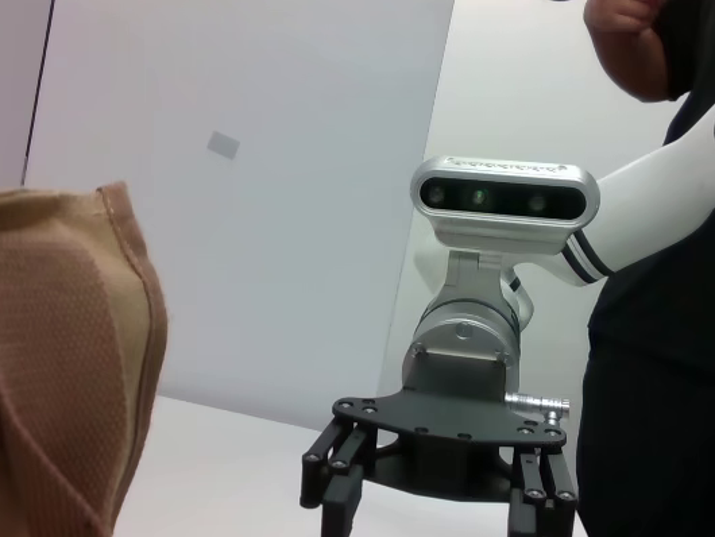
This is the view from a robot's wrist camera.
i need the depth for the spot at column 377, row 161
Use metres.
around 0.818 metres
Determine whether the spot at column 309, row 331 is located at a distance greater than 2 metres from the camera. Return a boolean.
false
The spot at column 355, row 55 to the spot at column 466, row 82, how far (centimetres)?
around 99.4 centimetres
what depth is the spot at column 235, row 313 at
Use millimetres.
around 837 millimetres
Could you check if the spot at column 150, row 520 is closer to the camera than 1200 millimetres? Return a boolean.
true
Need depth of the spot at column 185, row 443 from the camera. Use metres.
around 0.689 metres
